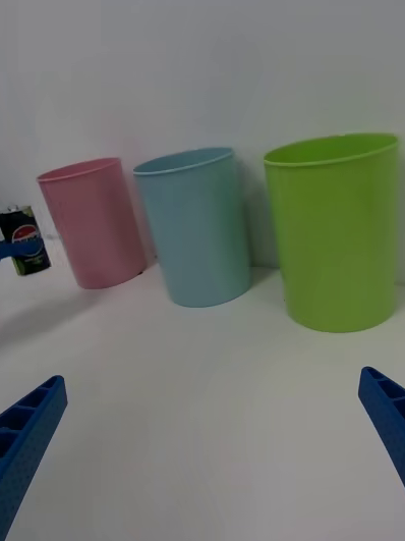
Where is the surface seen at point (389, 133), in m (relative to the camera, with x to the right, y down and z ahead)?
(0.222, -0.162, 0.468)

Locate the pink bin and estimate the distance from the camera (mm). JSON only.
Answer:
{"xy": [93, 220], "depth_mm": 724}

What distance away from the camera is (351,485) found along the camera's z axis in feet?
1.083

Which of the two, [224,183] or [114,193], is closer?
[224,183]

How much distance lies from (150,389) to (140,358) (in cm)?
7.1

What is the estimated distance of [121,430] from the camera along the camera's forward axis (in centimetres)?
43.9

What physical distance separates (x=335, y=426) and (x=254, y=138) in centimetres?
41.1

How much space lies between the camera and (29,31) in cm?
77.3

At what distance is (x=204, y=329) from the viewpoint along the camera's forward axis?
58.3cm

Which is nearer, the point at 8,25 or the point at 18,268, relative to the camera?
the point at 8,25

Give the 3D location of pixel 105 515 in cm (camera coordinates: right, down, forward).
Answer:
(-8.7, 21.9, 35.7)

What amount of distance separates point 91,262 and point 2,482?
68.0cm

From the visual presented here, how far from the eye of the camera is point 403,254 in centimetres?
54.3

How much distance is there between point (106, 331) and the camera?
634mm

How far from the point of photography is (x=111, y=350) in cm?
57.9

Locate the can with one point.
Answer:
(21, 237)

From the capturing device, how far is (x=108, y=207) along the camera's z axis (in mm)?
729

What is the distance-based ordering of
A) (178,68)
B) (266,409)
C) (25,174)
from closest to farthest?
(266,409), (178,68), (25,174)

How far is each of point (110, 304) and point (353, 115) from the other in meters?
0.491
